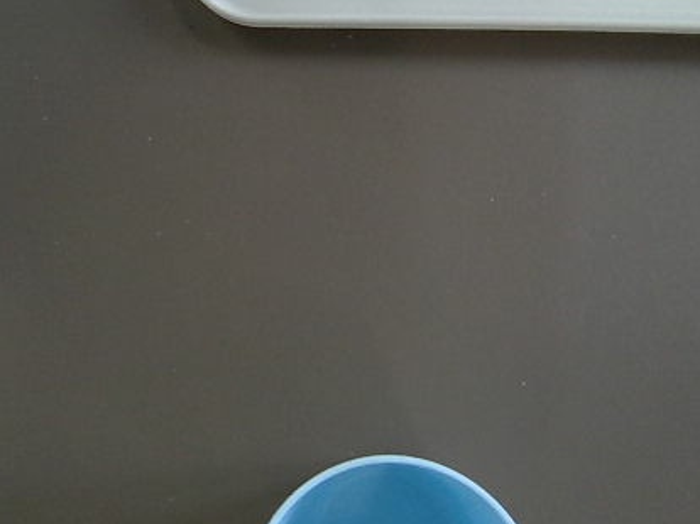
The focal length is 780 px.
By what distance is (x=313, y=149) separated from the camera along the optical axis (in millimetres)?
308

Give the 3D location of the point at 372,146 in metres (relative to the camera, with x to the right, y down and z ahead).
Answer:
(0.009, -0.046, 0.308)

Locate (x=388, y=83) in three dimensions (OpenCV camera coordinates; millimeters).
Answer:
(15, -71, 311)

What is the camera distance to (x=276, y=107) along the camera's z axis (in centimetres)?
31.0

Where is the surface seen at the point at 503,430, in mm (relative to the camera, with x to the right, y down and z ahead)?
(55, 61, 294)

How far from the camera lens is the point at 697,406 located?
295mm

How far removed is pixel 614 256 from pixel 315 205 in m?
0.114

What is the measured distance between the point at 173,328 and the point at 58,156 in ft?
0.281

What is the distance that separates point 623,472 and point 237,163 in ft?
0.597

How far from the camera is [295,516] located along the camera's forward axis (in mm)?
238

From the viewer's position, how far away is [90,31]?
31.5cm

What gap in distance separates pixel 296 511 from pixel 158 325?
0.099m

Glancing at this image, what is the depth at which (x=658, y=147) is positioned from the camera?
30.7 cm

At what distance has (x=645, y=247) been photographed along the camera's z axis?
302 mm

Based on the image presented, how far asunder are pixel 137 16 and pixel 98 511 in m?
0.197

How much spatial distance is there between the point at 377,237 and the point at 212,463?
0.105 m

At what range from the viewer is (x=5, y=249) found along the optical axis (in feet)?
0.996

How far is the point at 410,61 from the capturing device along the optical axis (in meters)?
0.312
